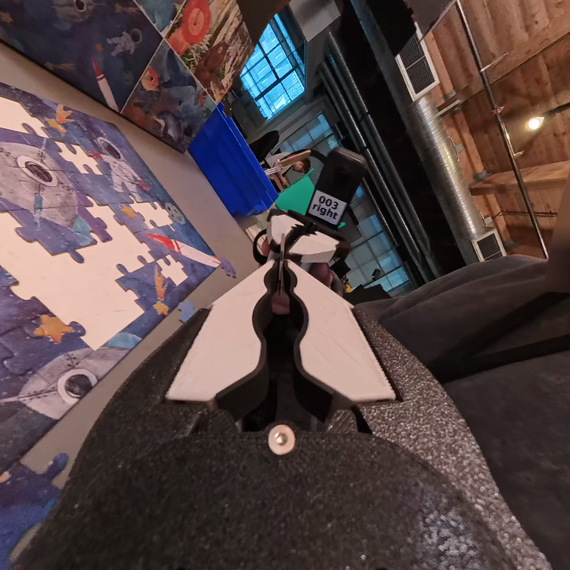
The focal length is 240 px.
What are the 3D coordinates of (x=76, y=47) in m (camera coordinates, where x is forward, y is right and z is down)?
(0.246, -0.214, -0.244)

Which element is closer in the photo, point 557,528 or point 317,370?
point 317,370

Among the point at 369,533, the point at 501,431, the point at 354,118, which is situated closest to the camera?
the point at 369,533

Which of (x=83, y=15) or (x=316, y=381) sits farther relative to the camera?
(x=83, y=15)

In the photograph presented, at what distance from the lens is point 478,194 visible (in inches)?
136.79

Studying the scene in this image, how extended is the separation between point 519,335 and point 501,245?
4262 mm

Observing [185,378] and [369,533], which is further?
[185,378]

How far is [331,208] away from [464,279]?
22.2cm

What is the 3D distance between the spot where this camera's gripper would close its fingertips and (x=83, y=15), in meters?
0.327

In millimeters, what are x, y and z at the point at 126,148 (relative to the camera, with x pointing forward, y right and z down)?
(299, -197, -170)

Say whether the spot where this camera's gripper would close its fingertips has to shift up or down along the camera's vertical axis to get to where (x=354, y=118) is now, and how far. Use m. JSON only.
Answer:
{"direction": "up", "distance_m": 3.316}

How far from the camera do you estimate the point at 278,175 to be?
104.10 inches

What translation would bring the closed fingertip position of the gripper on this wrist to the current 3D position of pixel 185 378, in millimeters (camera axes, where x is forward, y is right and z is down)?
(-84, -29, 41)

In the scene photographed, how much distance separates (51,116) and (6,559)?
301 millimetres

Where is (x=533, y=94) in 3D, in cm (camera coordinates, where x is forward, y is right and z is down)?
(243.6, 253.0, -193.7)

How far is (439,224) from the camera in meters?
4.256

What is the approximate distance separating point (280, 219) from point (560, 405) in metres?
0.264

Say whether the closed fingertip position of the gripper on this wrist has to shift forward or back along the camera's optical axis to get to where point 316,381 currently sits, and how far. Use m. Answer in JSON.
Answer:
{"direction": "back", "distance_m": 0.084}

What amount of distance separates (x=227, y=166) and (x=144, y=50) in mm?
227

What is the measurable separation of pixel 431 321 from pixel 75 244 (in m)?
0.365

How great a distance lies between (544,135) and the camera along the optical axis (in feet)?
8.456

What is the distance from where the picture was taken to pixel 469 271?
0.345 metres

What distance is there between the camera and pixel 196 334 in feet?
0.272

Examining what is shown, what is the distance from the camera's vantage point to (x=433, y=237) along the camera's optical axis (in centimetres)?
455.6

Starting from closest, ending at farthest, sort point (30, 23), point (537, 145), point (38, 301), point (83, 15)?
point (38, 301) → point (30, 23) → point (83, 15) → point (537, 145)

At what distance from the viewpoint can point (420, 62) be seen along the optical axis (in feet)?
9.091

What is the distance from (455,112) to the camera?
10.847ft
